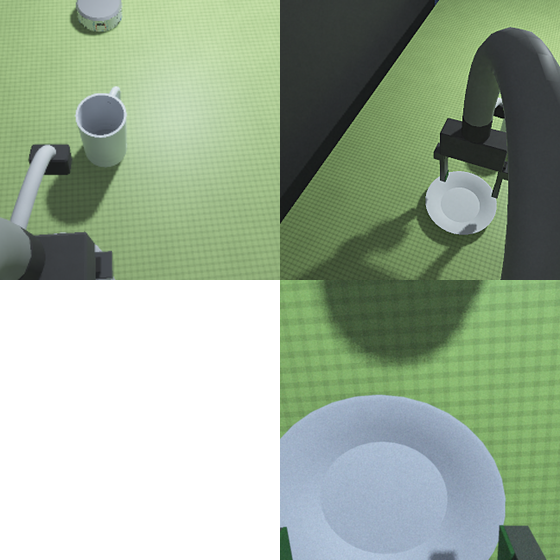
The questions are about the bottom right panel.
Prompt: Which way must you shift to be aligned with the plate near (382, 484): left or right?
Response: Left

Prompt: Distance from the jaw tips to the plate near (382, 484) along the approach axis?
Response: 5.8 cm

